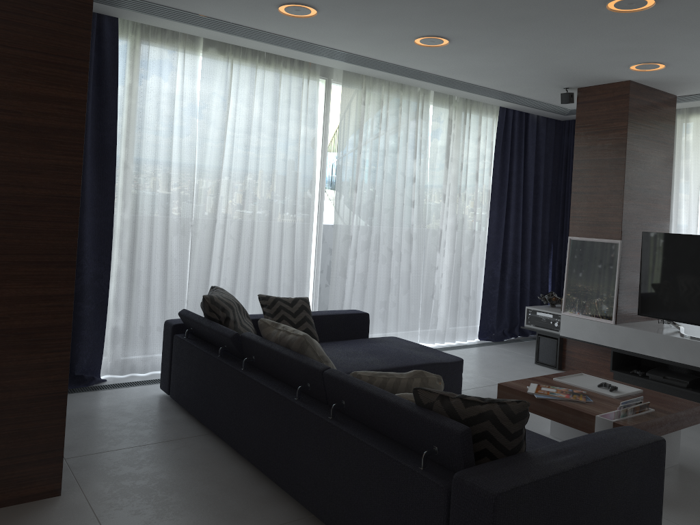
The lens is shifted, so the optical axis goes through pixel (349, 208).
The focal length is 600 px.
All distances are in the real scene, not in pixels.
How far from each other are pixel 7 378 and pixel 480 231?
4993 mm

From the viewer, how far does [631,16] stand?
140 inches

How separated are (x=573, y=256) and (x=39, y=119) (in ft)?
14.6

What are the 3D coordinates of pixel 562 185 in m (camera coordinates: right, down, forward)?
(2.51, -0.27, 7.13)

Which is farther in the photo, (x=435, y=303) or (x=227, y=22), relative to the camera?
(x=435, y=303)

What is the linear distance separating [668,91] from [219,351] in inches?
177

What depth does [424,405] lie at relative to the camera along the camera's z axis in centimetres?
217

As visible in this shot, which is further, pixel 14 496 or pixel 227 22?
pixel 227 22

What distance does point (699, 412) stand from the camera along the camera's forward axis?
335 centimetres

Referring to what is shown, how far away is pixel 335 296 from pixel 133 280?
1802 mm

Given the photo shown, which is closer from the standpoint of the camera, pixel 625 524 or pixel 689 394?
pixel 625 524

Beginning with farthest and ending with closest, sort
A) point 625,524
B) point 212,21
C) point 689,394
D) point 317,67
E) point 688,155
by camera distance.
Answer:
point 688,155, point 317,67, point 689,394, point 212,21, point 625,524

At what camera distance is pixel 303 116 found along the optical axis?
523cm

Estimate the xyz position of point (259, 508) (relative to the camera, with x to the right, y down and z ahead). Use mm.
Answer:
(-389, 1287, 2594)

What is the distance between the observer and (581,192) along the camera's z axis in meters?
5.38

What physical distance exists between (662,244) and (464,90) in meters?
2.23

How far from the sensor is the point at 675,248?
4832mm

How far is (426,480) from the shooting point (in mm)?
1981

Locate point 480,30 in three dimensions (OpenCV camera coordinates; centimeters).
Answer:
(86, -118, 400)

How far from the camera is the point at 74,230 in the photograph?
2.60 meters

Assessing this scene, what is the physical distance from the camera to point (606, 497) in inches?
82.5

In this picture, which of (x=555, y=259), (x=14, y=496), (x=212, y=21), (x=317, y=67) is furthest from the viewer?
(x=555, y=259)

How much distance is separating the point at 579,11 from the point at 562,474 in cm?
265
